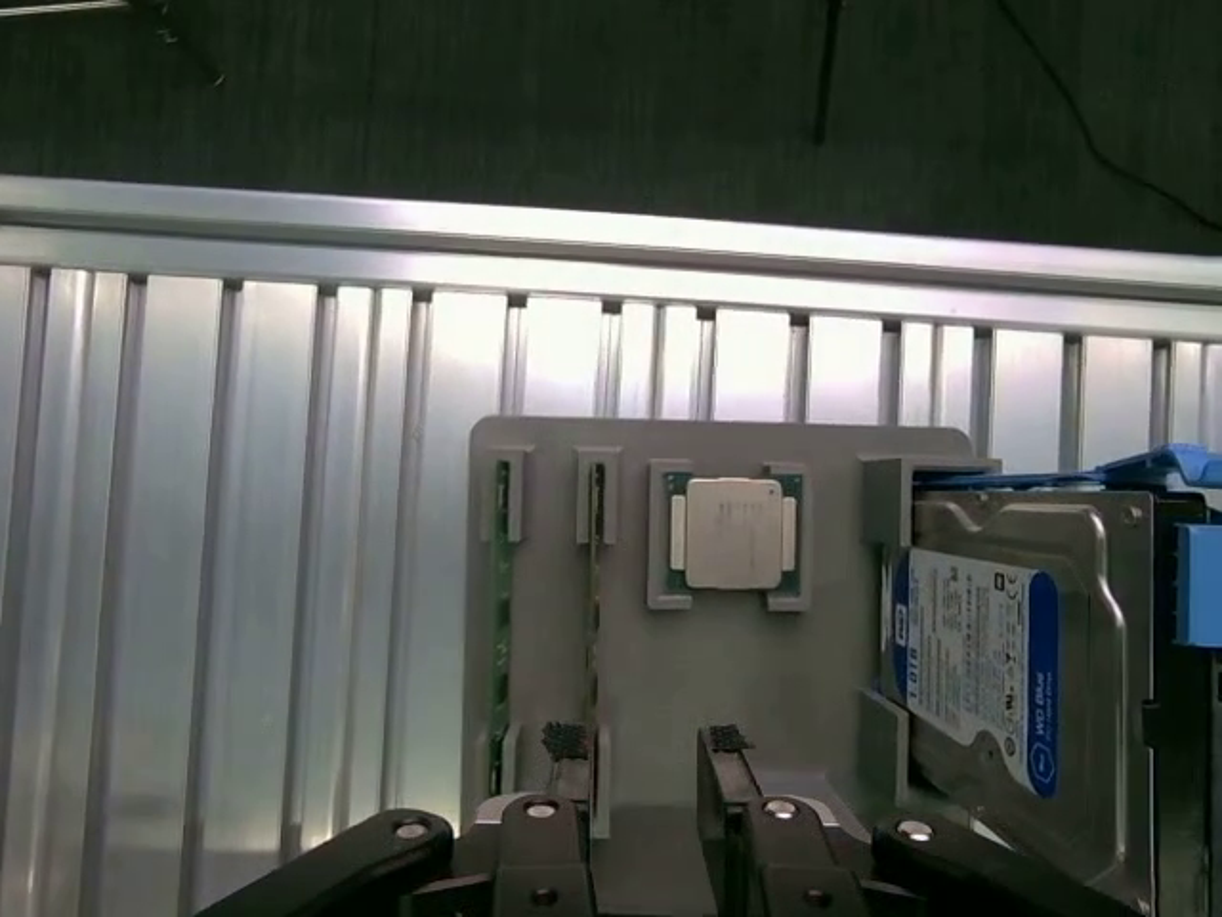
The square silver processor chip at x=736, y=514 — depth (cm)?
29.3 cm
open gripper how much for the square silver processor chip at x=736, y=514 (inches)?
1.5 in
